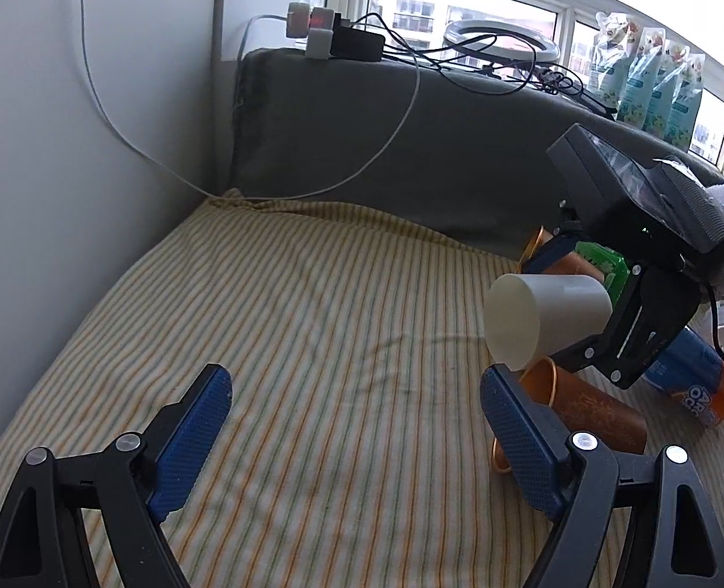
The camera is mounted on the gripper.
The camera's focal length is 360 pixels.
Of the spot at pixel [415, 538] and the grey bolster located at [422, 140], the shallower in depth is the spot at pixel [415, 538].
The spot at pixel [306, 298] sits 12.2 inches from the camera.
The scene depth at the spot at pixel [468, 89] is 13.7 inches.
Taking depth into account, the spot at pixel [212, 42] and the grey bolster located at [422, 140] are 12.7 inches apart.
